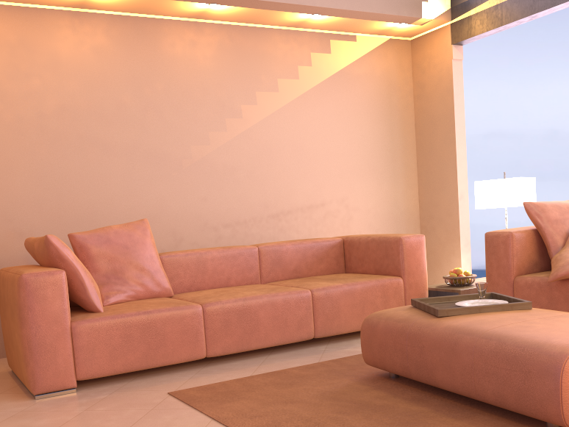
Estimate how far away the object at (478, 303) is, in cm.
309.7
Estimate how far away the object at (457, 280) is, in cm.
470.4
